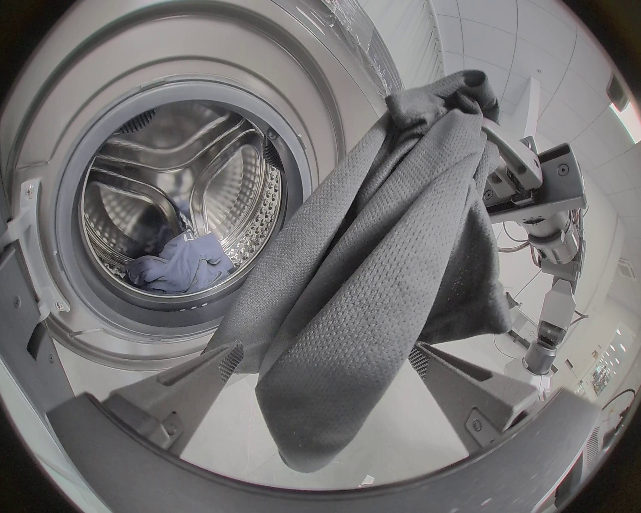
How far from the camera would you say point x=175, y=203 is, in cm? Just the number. 32.4
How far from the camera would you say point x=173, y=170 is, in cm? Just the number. 28.5
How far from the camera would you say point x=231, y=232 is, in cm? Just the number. 52.1
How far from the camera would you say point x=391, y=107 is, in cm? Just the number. 6.8
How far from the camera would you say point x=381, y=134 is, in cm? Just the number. 7.9
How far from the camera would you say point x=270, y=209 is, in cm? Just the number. 48.7
